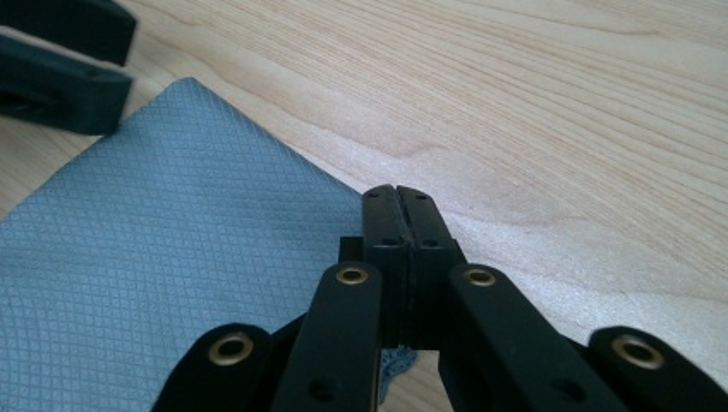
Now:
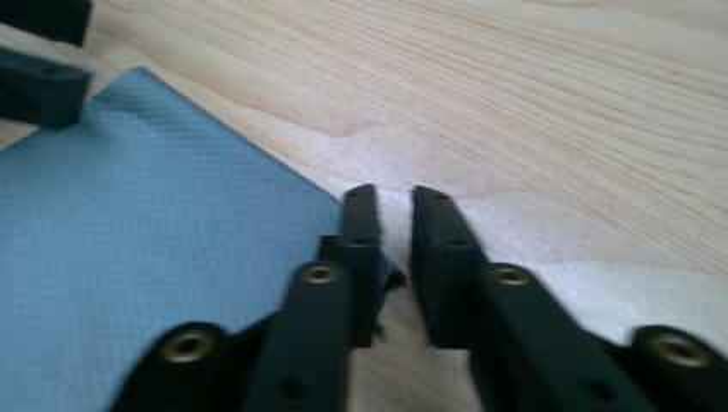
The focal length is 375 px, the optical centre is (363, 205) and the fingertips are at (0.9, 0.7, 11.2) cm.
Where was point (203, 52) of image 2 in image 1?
[266, 68]
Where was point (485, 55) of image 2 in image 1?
[545, 82]
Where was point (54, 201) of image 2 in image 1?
[113, 212]
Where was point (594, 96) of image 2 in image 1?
[655, 127]
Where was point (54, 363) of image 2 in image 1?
[126, 373]
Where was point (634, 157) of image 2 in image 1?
[698, 191]
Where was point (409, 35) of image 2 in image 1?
[468, 58]
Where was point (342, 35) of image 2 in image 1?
[402, 56]
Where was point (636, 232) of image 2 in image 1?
[701, 267]
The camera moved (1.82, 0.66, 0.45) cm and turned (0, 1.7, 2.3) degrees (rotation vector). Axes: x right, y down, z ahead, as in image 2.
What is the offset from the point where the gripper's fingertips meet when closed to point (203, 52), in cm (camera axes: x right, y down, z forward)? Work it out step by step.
Same point in image 1: (266, 68)
Lens distortion: small
With the camera's turn undone = (266, 68) rotated by (0, -1.7, -2.3) degrees = (249, 71)
Disparity in x = 249 − 203 = 46 px
Pixels from centre = 249 − 363 = -114 px
Depth = (focal length × move right − pixels from centre × move ahead) / disparity = (375 × 1.82 − (-114) × 0.45) / 46 = (682.5 − (-51.3)) / 46 = 733.8 / 46 = 16.0 cm
Right of the camera = (x − centre x) × depth / focal length = (203 − 363) × 16.0 / 375 = -6.8 cm
Down from the camera = (y − centre y) × depth / focal length = (52 − 205) × 16.0 / 375 = -6.5 cm
Offset = (right, down, depth) − fingertips = (-6.8, -6.5, 16.0) − (0.9, 0.7, 11.2) = (-7.7, -7.2, 4.8) cm
Between the fingers? no
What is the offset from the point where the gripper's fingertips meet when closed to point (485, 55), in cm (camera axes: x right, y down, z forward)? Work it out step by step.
Same point in image 1: (545, 82)
Lens distortion: small
With the camera's turn undone = (545, 82) rotated by (0, -1.7, -2.3) degrees = (526, 77)
Disparity in x = 526 − 485 = 41 px
Pixels from centre = 526 − 363 = 163 px
Depth = (focal length × move right − pixels from centre × move ahead) / disparity = (375 × 1.82 − 163 × 0.45) / 41 = (682.5 − 73.35) / 41 = 609.15 / 41 = 14.9 cm
Right of the camera = (x − centre x) × depth / focal length = (485 − 363) × 14.9 / 375 = 4.8 cm
Down from the camera = (y − centre y) × depth / focal length = (55 − 205) × 14.9 / 375 = -6.0 cm
Offset = (right, down, depth) − fingertips = (4.8, -6.0, 14.9) − (0.9, 0.7, 11.2) = (3.9, -6.7, 3.7) cm
Between the fingers? no
